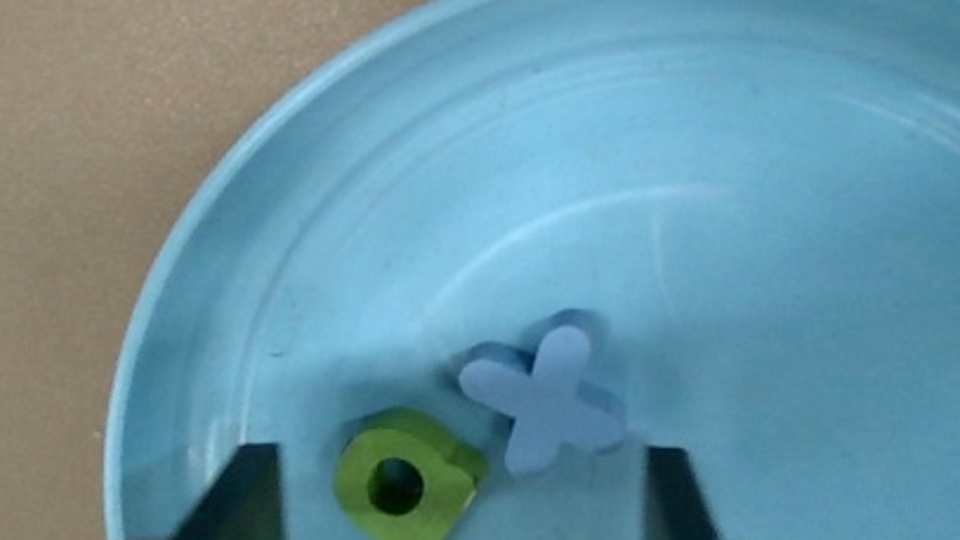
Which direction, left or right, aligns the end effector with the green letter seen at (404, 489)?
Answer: left
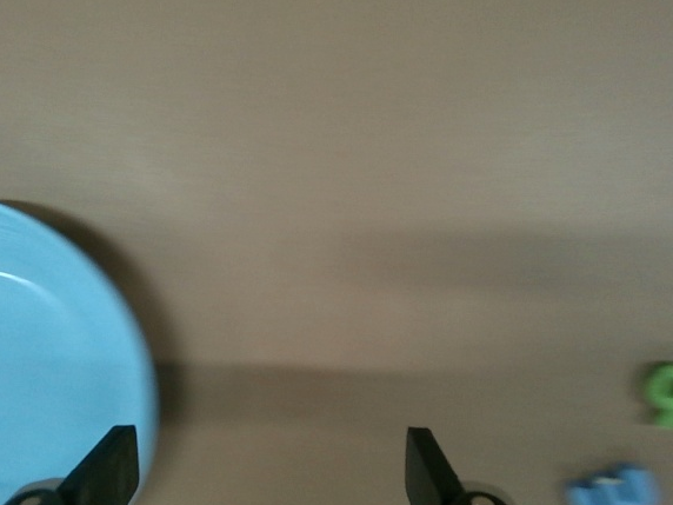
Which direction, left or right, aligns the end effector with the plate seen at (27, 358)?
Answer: left
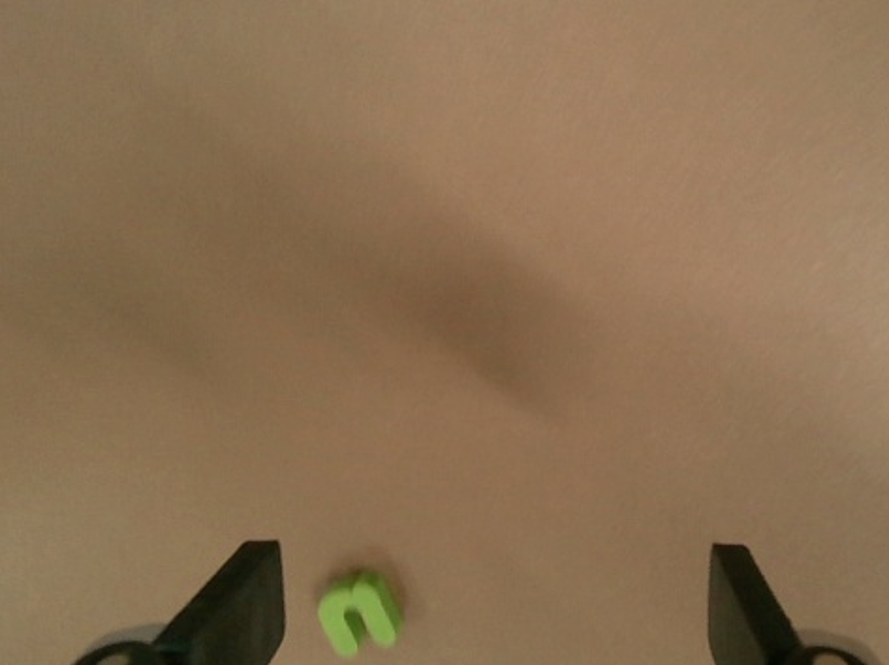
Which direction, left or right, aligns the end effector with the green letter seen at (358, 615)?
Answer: left
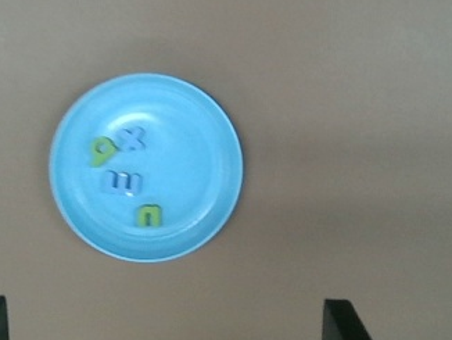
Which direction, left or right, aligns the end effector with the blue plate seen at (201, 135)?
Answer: right
